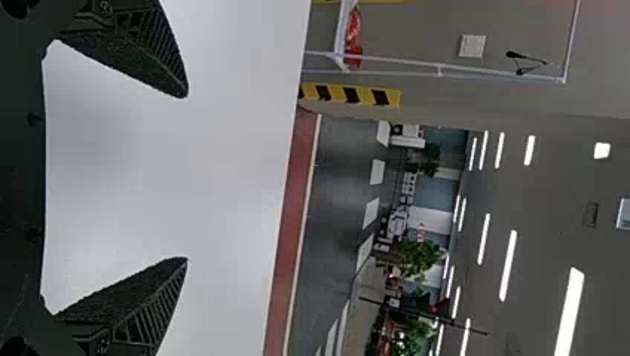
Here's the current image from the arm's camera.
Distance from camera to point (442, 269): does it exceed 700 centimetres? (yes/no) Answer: yes
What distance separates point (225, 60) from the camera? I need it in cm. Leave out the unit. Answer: 33.6
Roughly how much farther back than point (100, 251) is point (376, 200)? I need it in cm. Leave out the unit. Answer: 770.4
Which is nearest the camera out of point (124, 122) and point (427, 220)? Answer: point (124, 122)
